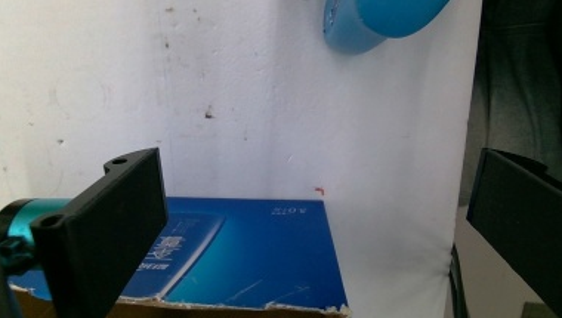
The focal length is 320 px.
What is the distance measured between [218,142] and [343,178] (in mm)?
133

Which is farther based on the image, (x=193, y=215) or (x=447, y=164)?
(x=447, y=164)

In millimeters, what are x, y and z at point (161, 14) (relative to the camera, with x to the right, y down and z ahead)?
(-111, -135, 298)

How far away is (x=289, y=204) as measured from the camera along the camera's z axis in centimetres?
32.3

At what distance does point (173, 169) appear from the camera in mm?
333

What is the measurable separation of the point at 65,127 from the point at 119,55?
0.094 metres

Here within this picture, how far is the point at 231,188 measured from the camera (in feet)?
1.103

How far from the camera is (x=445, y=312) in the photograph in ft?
1.195

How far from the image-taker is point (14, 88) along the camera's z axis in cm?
31.9

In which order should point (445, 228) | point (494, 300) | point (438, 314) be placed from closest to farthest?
point (445, 228)
point (438, 314)
point (494, 300)

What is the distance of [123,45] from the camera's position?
1.002 ft

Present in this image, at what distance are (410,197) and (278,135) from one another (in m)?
0.152

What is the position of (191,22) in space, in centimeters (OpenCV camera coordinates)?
(-8.4, -12.7, 29.9)

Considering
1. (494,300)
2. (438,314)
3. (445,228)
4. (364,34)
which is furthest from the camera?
(494,300)

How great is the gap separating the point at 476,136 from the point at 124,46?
0.402m

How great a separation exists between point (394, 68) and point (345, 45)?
7.5cm

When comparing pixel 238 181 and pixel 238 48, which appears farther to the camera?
pixel 238 181

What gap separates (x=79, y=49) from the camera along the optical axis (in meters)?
0.308

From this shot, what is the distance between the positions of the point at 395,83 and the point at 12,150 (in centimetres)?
39.3

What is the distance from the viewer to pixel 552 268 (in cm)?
7.1

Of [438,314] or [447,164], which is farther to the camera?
[438,314]

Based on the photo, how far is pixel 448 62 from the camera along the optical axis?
300 millimetres

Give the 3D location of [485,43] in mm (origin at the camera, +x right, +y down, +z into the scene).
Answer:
(261, -147, 397)
